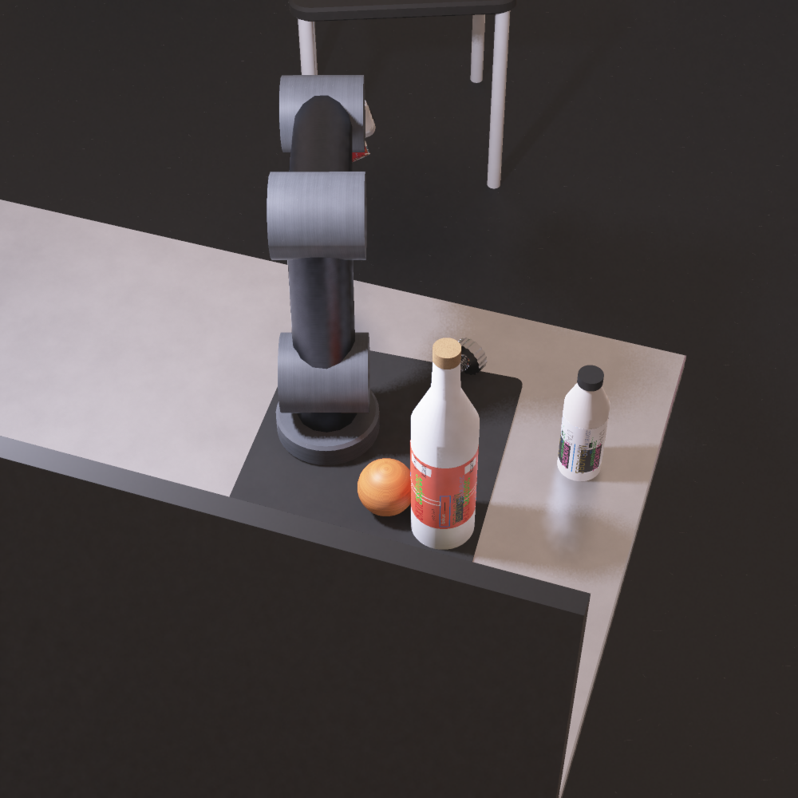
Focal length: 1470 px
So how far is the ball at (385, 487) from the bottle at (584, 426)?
Approx. 0.8 feet.
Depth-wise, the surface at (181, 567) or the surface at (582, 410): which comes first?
The surface at (181, 567).
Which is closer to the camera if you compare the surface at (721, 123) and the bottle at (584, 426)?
The bottle at (584, 426).
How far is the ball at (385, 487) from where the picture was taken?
Approx. 5.6 feet.
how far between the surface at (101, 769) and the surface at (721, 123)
Approx. 7.4 feet.
